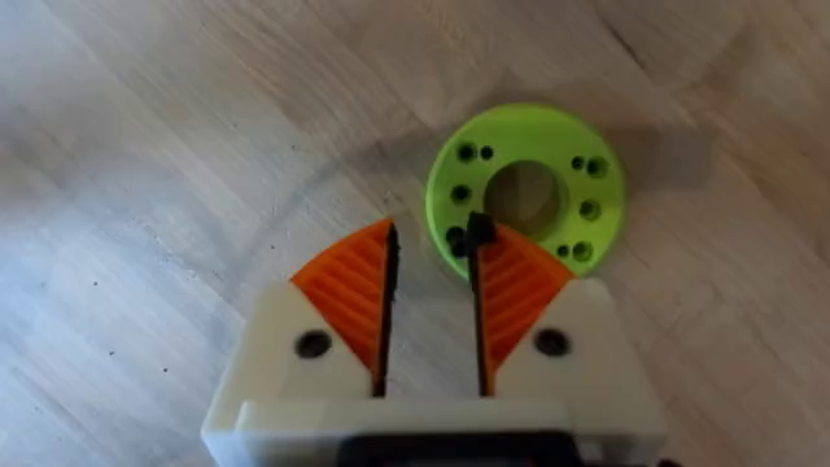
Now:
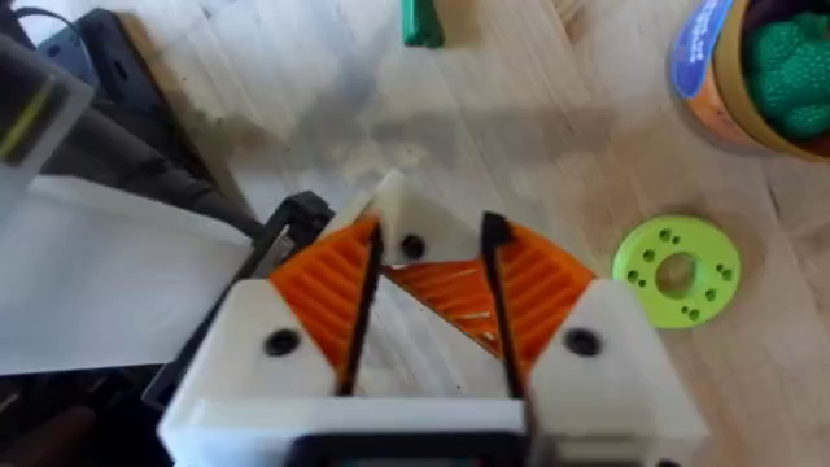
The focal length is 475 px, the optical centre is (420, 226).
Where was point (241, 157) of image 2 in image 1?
out of view
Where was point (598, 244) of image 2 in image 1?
[388, 191]
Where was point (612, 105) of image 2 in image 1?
out of view
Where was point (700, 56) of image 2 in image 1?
out of view
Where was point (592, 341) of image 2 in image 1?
on the gripper
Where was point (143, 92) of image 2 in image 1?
out of view
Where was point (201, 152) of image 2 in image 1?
out of view
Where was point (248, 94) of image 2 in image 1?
out of view
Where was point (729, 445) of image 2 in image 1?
[709, 443]
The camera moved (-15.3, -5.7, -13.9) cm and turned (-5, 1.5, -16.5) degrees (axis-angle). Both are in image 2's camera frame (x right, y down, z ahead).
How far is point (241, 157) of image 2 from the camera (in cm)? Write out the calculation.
In image 1: out of view, so can't triangulate
Depth by eye: about 37.4 cm
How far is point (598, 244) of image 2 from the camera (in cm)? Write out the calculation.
In image 1: (388, 191)
Lens distortion: small
Without the rotation = (388, 191) rotated by (5, -1.5, 16.5) degrees = (393, 140)
Parallax in x = 393 - 598 = -205 px
Pixels from centre = 393 - 420 = -27 px
Depth = (focal length * move right - pixels from centre * move ahead) / parallax = (475 * (-15.3) - (-27) * (-13.9)) / (-205) = (-7267.5 - 375.3) / (-205) = -7642.8 / (-205) = 37.3 cm
